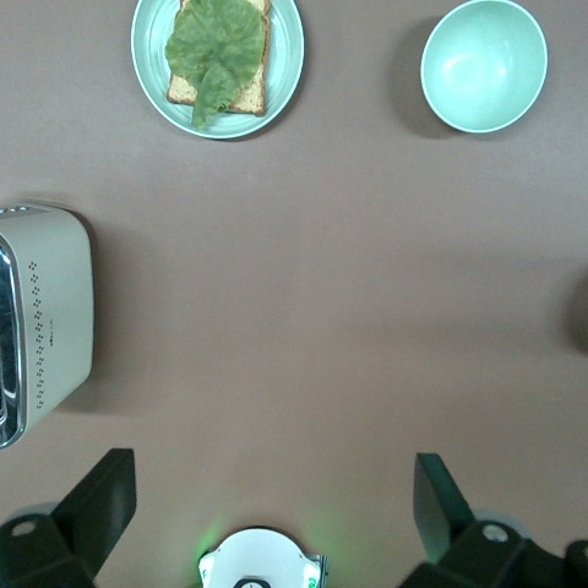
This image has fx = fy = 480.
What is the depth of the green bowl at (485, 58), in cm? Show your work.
Real size: about 13.4 cm
Edges: (422, 66), (546, 66)
Size in the image = 546 - 422 = 124 px
Depth = focal length * real size / size in the image = 480 * 13.4 / 124 = 51.9 cm
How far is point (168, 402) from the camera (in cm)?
68.1
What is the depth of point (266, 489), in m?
0.711
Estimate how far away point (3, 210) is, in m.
0.531
